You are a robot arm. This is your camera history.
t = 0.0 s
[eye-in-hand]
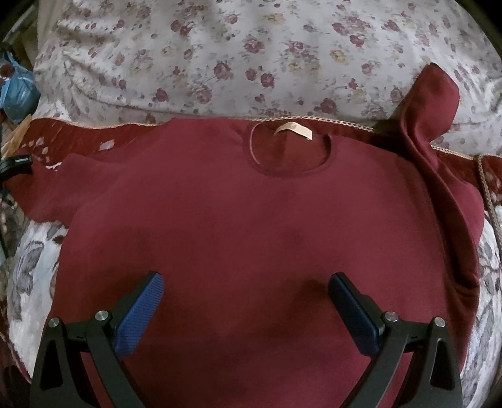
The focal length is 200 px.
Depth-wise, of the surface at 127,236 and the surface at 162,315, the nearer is the surface at 162,315.
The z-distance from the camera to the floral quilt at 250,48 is 22 cm.
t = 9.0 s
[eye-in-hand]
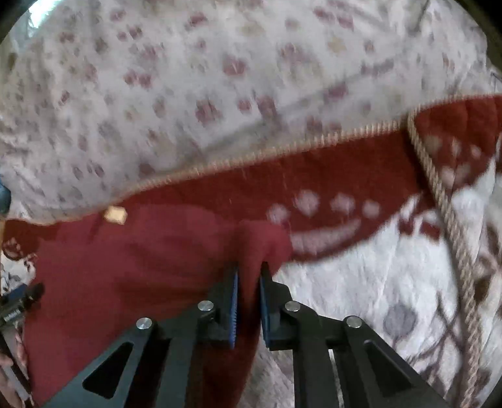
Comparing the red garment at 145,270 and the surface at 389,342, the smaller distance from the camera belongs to the surface at 389,342.
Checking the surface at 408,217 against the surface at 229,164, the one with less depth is the surface at 408,217.
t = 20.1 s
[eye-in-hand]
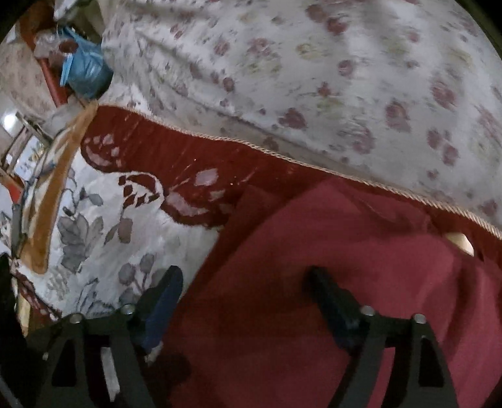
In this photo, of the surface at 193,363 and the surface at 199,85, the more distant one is the surface at 199,85.
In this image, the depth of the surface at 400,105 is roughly 13 cm.
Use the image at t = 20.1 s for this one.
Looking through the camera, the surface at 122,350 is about 4 cm away.
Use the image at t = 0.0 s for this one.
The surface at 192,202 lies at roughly 16 cm from the camera.
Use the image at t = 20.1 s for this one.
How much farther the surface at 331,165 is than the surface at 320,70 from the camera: 5 cm.
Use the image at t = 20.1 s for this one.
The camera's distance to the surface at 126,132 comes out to 30 cm.
